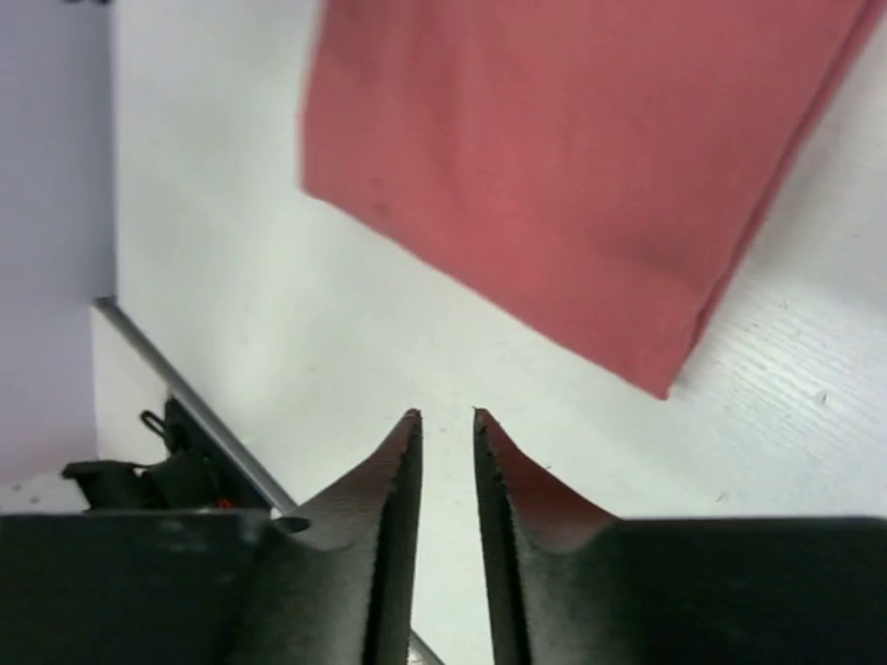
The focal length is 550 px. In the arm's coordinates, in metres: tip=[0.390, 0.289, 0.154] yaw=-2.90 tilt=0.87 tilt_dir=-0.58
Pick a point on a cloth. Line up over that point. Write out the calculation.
Cloth: pixel (584, 158)
Going straight down, the gripper lands at: (631, 318)
Gap right in the image ~ -0.023 m
Gap up in the image ~ 0.069 m
Image right, in the arm's axes = (cos(yaw), sin(yaw)) = (cos(-2.90), sin(-2.90)) = (-0.971, -0.239)
Image up, in the arm's axes = (-sin(yaw), cos(yaw)) = (0.239, -0.971)
Move = gap right * image right + gap up * image up = -0.023 * (-0.971, -0.239) + 0.069 * (0.239, -0.971) = (0.039, -0.062) m
New position = tip + move = (0.390, 0.289) + (0.039, -0.062) = (0.429, 0.227) m
Distance to move = sqrt(0.039**2 + (-0.062)**2) = 0.073 m
Lined up before moving (within 0.02 m)? 0.073 >= 0.02, so no
